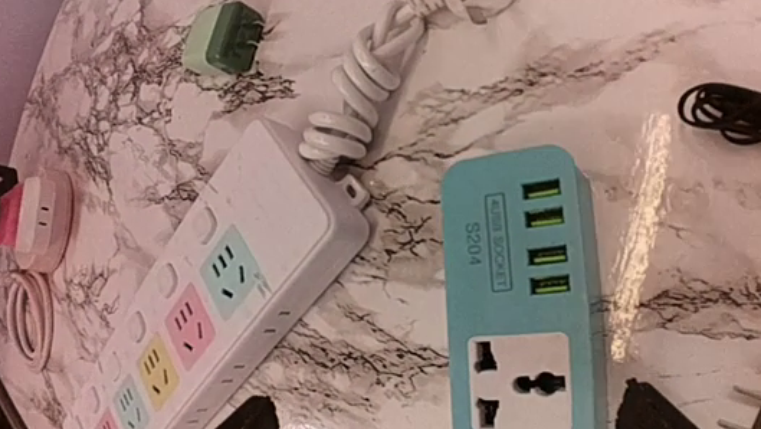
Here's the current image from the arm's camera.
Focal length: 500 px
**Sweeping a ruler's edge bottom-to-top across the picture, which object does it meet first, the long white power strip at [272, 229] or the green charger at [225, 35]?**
the long white power strip

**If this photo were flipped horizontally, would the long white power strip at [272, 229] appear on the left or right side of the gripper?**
right

